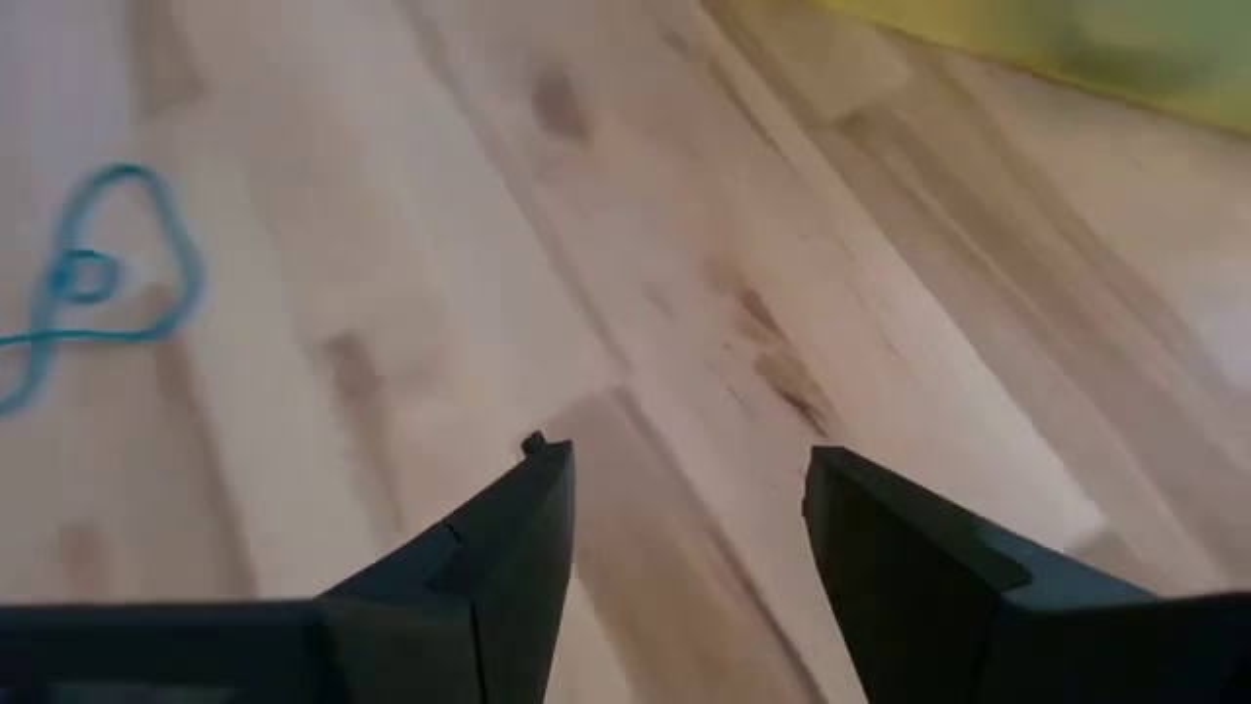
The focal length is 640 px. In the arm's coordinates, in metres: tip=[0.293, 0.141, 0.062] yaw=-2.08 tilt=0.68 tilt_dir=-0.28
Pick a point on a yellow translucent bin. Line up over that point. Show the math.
Yellow translucent bin: pixel (1158, 51)
Going straight down, the gripper lands at: (722, 497)
Gap right in the image ≈ 0.130 m
Gap up in the image ≈ 0.123 m
Image right, in the arm's axes = (cos(yaw), sin(yaw)) = (cos(-2.08), sin(-2.08)) = (-0.487, -0.873)
Image up, in the arm's axes = (-sin(yaw), cos(yaw)) = (0.873, -0.487)
Move = gap right × image right + gap up × image up = 0.130 × (-0.487, -0.873) + 0.123 × (0.873, -0.487) = (0.044, -0.173) m
New position = tip + move = (0.293, 0.141) + (0.044, -0.173) = (0.337, -0.032) m
Distance to move = √(0.044² + (-0.173)²) = 0.179 m
Lined up already (within 0.02 m)? 0.179 ≥ 0.02, so no
